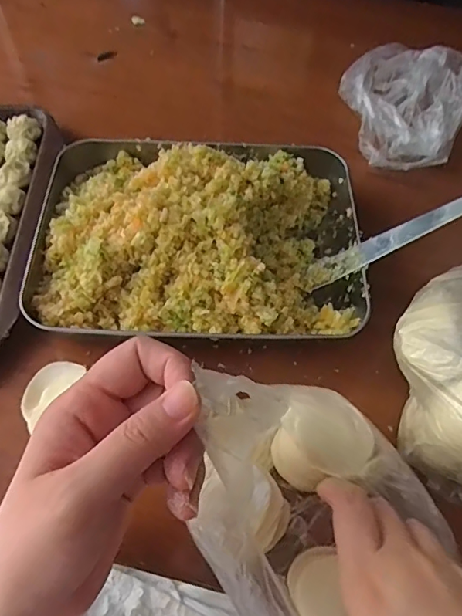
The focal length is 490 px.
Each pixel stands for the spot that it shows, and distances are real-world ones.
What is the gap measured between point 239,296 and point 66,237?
0.465ft

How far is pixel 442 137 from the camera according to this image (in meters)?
0.493

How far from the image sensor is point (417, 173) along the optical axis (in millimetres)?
515

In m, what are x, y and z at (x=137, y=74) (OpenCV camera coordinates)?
(-0.158, -0.395, 0.832)

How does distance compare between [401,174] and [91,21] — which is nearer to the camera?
[401,174]

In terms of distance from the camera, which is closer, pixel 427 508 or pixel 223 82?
pixel 427 508

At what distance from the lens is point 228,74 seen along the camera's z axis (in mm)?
924

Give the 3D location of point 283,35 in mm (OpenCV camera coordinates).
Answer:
(96, -494, 889)

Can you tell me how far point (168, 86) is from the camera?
0.881 meters

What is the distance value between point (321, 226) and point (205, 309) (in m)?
0.165

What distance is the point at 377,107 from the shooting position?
49.3 cm

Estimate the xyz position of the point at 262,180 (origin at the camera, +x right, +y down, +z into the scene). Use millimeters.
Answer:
(25, -102, 391)

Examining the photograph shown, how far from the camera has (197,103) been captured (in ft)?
3.063

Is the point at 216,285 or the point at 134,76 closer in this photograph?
the point at 216,285

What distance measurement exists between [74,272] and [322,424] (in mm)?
207

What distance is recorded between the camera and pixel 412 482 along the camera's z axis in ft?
0.957

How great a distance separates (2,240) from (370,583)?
0.368 meters

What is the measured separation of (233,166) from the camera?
0.390m

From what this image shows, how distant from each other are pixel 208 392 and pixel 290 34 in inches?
34.17

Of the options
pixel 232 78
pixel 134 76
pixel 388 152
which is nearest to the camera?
pixel 388 152

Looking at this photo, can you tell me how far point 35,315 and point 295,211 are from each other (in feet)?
0.744

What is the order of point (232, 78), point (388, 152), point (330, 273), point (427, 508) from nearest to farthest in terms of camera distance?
point (427, 508) → point (330, 273) → point (388, 152) → point (232, 78)

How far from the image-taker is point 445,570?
225 millimetres
